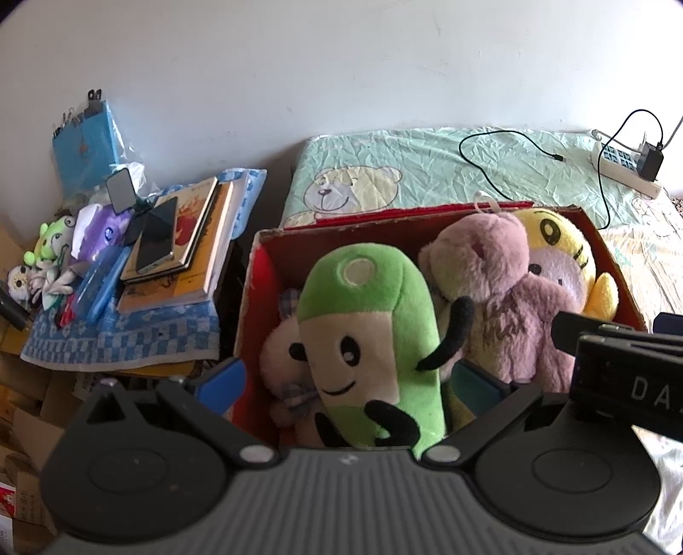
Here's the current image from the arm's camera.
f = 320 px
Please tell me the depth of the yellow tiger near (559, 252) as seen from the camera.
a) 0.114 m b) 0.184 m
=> b) 0.184 m
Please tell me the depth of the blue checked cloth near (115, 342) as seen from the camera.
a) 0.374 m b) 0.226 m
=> a) 0.374 m
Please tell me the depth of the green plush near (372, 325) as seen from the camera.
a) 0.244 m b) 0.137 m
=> b) 0.137 m
